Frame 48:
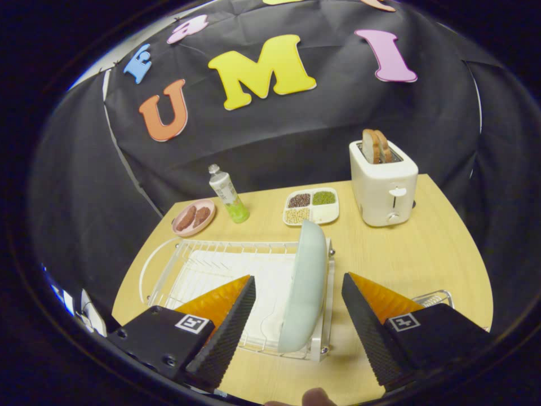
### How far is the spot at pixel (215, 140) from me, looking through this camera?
roughly 63.0 cm

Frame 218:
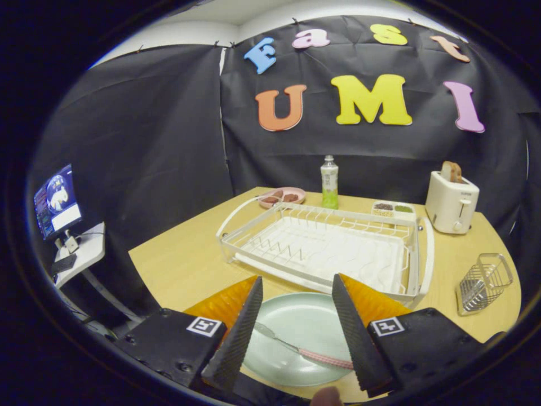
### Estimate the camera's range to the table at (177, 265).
roughly 40.1 cm

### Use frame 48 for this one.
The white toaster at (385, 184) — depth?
roughly 30.4 cm

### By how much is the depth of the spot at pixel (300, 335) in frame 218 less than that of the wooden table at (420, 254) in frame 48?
8.4 cm

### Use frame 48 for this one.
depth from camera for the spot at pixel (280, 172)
roughly 66.8 cm

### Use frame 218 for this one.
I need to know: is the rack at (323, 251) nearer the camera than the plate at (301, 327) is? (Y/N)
N

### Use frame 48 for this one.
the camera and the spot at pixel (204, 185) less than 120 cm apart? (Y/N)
Y

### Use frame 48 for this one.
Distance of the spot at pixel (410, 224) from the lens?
roughly 35.0 cm

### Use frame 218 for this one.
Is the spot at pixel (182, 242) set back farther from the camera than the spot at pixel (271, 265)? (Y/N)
Y

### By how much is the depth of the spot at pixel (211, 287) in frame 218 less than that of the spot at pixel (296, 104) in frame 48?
16.1 cm

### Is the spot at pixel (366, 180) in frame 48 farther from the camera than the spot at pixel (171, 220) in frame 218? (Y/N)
N

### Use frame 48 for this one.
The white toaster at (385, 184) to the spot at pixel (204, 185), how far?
roughly 71.6 cm

